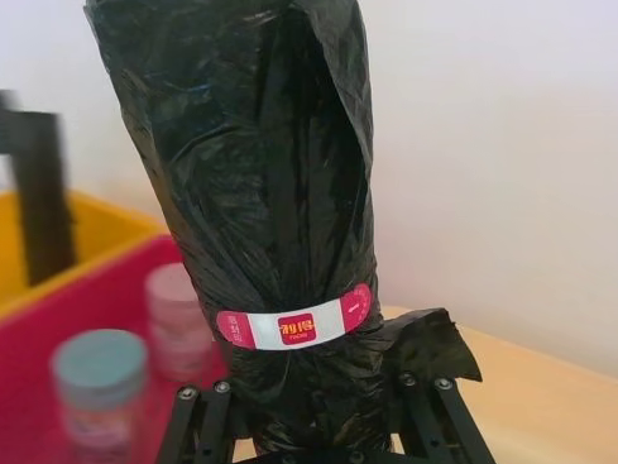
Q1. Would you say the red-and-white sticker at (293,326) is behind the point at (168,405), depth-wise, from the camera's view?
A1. no

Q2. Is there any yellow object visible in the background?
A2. Yes, there is.

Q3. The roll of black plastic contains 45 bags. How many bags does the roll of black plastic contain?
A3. 45 bags

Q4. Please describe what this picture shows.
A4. A roll of black plastic bags with a paper band around it is held upright by a gripper above a light wooden surface, with blurred lidded jars and red and yellow bins to the left.

